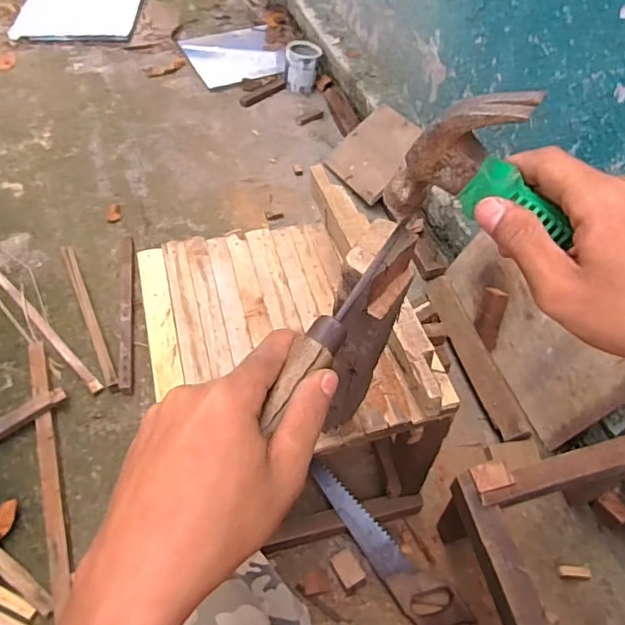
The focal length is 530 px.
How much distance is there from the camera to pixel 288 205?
4.865ft

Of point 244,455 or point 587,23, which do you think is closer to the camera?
point 244,455

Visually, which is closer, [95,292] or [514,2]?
[514,2]

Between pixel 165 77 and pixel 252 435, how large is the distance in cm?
189.8

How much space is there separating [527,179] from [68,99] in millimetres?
1856

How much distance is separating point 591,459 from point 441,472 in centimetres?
33.6

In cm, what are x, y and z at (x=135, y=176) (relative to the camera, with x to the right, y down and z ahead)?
(-50.2, -38.8, 155.5)

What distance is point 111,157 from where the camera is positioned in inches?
63.27

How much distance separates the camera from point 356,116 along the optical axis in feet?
5.46

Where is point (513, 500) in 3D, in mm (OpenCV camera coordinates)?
(287, 268, 723)

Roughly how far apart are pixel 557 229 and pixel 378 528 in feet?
2.57

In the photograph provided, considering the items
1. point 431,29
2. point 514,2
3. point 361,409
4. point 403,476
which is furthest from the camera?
point 431,29

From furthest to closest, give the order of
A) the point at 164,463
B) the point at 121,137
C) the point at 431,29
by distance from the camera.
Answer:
the point at 121,137 → the point at 431,29 → the point at 164,463

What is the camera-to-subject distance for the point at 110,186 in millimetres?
1528

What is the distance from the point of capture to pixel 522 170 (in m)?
0.27

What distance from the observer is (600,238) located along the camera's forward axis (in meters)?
0.23

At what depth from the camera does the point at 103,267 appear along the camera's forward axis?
1.33m

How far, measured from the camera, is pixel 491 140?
122.2cm

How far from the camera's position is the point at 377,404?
0.67 meters

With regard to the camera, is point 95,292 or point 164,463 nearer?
point 164,463

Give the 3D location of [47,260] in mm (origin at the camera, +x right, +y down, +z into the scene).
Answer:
(-653, -127, 1353)

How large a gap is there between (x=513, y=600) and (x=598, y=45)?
902mm

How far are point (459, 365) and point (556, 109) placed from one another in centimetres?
56.3
